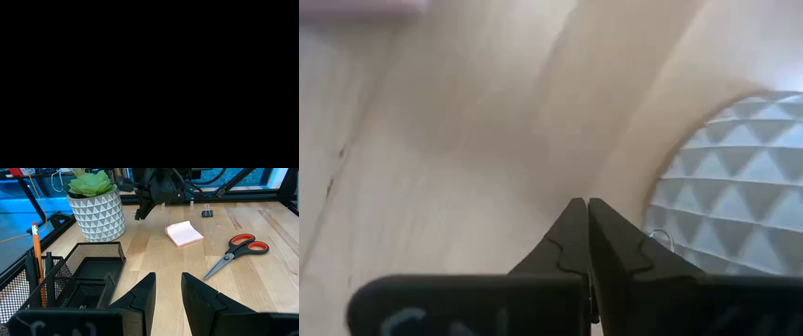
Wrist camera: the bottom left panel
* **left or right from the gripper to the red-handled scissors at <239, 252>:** Right.
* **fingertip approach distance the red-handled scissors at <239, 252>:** 0.214 m.
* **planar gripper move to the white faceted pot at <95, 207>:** Left: 0.140 m, up: 0.036 m.
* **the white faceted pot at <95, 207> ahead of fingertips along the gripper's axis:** 0.273 m.
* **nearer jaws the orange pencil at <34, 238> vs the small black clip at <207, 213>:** The orange pencil.
